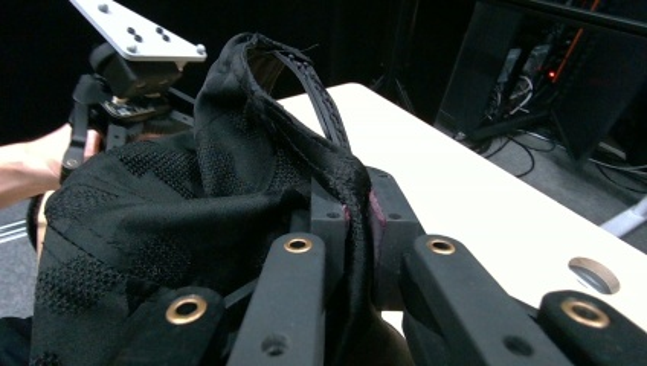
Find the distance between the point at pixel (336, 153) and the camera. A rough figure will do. Approx. 10 centimetres
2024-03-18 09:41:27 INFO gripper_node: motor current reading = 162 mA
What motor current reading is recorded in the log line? 162 mA
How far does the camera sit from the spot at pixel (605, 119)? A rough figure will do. Approx. 139 centimetres
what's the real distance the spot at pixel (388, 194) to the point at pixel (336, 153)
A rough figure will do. Approx. 2 centimetres
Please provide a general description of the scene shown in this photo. A dark gripper in the foreground is pinching the edge of a piece of black, textured fabric above a white table. At the left, a person's hand is beside another dark device topped with a white plate. The background is dark, with cables lying on a grey floor.
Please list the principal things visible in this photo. Gripper jaws, black fabric, white table, a hand, cables
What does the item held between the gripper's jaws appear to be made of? It appears to be made of textured black fabric.
